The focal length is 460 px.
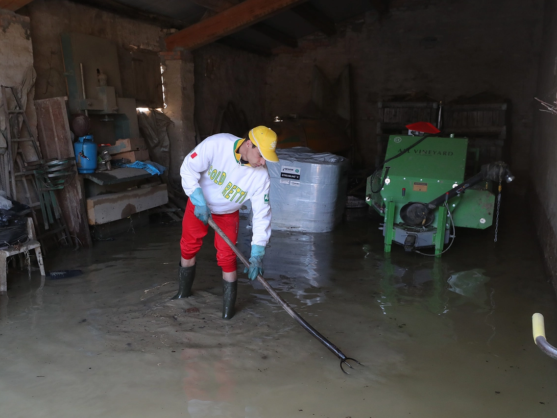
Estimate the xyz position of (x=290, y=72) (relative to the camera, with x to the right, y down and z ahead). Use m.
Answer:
(0.28, -3.11, 10.47)

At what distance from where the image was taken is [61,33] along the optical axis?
5.26m

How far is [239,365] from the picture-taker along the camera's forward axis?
2778 mm

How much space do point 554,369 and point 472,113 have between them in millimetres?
5743

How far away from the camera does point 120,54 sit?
20.4ft

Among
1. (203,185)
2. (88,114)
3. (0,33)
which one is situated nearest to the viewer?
(203,185)

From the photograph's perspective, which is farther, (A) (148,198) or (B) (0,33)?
(A) (148,198)

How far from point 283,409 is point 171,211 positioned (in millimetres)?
4478

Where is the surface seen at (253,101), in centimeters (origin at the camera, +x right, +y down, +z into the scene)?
(-55, -236, 1009)

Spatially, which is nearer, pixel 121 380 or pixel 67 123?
pixel 121 380

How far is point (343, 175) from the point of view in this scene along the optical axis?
597 centimetres

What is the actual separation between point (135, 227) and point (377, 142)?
4107mm

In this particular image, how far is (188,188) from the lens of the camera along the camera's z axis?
314cm

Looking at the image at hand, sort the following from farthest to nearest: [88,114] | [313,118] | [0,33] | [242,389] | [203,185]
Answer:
[313,118] → [88,114] → [0,33] → [203,185] → [242,389]

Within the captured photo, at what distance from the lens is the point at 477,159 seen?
227 inches

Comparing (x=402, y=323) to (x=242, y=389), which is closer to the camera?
(x=242, y=389)

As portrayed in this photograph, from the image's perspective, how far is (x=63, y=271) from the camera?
4255mm

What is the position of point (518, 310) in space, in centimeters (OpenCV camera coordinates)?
(187, 79, 358)

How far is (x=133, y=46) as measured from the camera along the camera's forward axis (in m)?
6.39

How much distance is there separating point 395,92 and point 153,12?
533 centimetres

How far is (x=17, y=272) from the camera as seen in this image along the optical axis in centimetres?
426

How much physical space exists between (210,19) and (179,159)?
2112 millimetres

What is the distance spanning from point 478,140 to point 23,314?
6.76 meters
